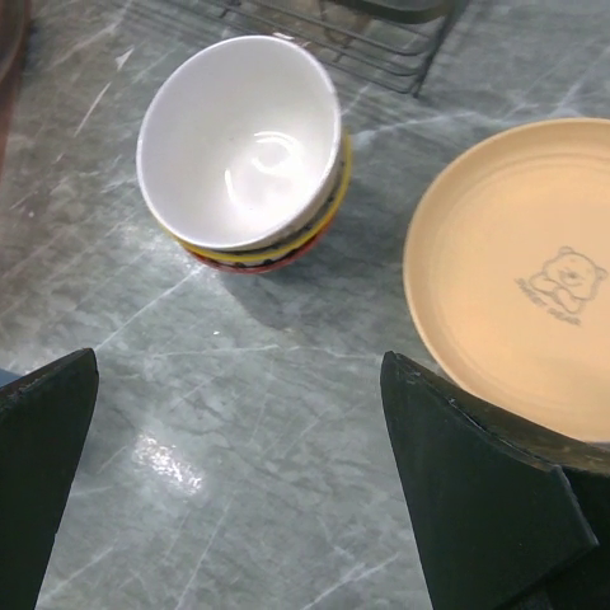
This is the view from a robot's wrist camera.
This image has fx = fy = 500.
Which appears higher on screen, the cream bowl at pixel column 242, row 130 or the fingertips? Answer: the cream bowl at pixel column 242, row 130
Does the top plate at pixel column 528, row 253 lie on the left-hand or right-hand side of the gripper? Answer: right
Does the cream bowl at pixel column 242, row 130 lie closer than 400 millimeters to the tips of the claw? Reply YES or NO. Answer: YES
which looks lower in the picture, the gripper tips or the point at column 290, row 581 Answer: the point at column 290, row 581
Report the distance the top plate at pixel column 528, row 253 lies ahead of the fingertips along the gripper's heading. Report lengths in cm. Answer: approximately 15.1 centimeters
